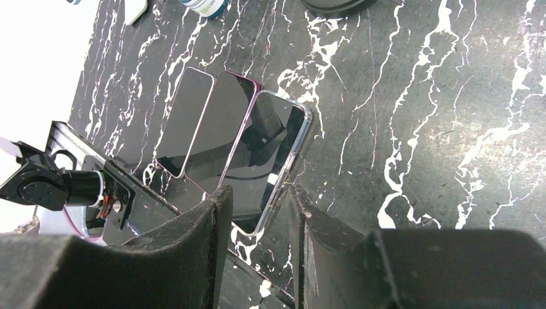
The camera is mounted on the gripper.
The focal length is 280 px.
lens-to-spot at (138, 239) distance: 74 millimetres
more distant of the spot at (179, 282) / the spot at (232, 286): the spot at (232, 286)
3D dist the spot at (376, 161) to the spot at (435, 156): 45 millimetres
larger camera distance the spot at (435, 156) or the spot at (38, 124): the spot at (38, 124)
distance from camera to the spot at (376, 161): 241 millimetres
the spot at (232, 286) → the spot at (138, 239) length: 275 millimetres
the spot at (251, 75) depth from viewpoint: 334 millimetres
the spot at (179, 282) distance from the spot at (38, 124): 811 millimetres
